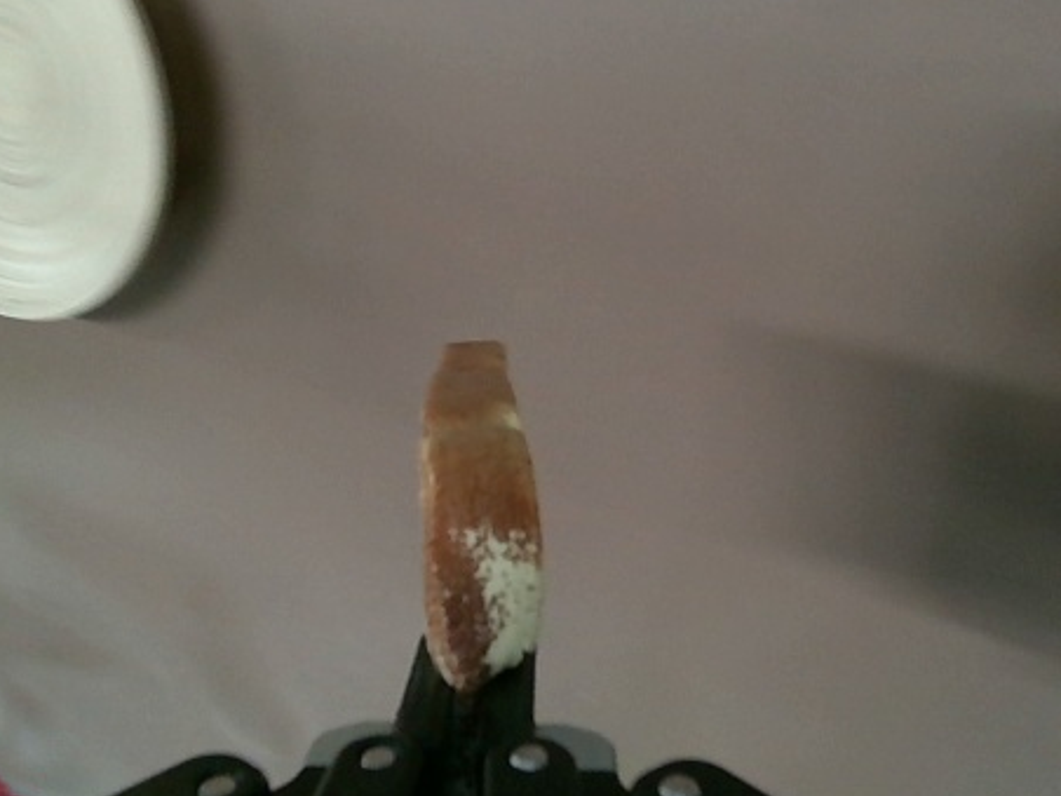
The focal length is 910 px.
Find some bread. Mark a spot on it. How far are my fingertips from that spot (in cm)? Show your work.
Where the fingertips would meet: at (481, 689), depth ≈ 16.4 cm
Bread: at (480, 508), depth ≈ 14.9 cm
Forward = object depth - fingertip depth = 14.9 - 16.4 = -1.5 cm
Right of the fingertips ≈ 0.1 cm
Down from the fingertips ≈ -3.5 cm
Distance = sqrt(forward^2 + right^2 + down^2) = sqrt((-1.5)^2 + 0.1^2 + (-3.5)^2) = 3.8 cm
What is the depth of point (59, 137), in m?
0.57
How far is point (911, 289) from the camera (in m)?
0.44
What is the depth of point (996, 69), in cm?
40.0
